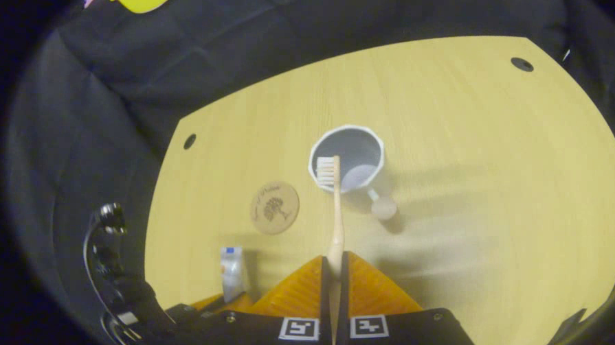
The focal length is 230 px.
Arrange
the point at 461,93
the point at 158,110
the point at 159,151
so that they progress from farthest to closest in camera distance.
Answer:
the point at 159,151 → the point at 158,110 → the point at 461,93

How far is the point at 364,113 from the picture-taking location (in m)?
0.36

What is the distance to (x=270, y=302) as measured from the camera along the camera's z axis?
0.09 m

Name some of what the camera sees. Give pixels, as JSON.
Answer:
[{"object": "toothbrush", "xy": [338, 234]}]

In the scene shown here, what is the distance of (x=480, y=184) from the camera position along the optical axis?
0.22 metres

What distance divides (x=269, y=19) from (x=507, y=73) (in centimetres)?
59.9

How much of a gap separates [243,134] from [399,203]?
363 mm

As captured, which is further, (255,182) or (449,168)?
(255,182)

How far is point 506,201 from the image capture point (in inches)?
7.61

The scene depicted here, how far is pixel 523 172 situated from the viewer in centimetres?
19.2

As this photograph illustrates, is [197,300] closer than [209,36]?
Yes

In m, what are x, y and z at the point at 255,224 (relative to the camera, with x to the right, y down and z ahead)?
(-0.085, 0.094, 0.336)

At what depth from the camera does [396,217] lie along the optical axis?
25.7 centimetres

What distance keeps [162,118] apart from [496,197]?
1206 mm

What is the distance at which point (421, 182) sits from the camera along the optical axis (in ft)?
0.86

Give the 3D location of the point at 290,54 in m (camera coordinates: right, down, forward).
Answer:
(-0.062, -0.394, 0.565)

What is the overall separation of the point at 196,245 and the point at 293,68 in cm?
59.9

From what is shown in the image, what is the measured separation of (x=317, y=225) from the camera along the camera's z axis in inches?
11.65
